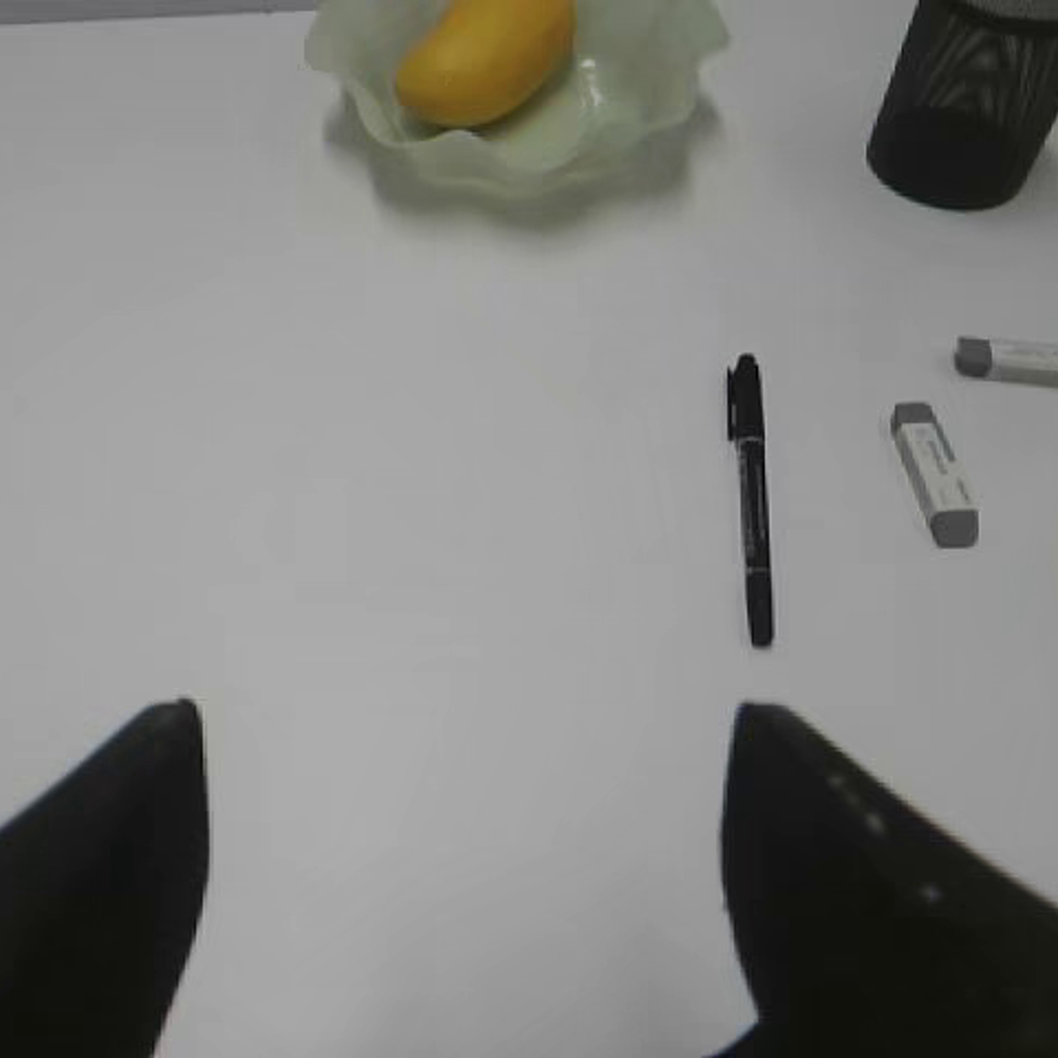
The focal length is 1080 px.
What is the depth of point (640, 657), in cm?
38.9
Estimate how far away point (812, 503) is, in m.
0.432
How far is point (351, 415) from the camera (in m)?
0.461
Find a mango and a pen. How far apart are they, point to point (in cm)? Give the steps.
Mango: pixel (488, 56), depth ≈ 54.5 cm
Pen: pixel (741, 380), depth ≈ 46.2 cm
Difference in the image plane ≈ 19.9 cm
Depth difference = 54.5 − 46.2 = 8.3 cm
Distance = √(difference in the image plane² + depth difference²) = √(19.9² + 8.3²) = 21.6 cm
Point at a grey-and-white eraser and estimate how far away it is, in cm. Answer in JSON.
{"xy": [929, 457], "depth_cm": 43.3}
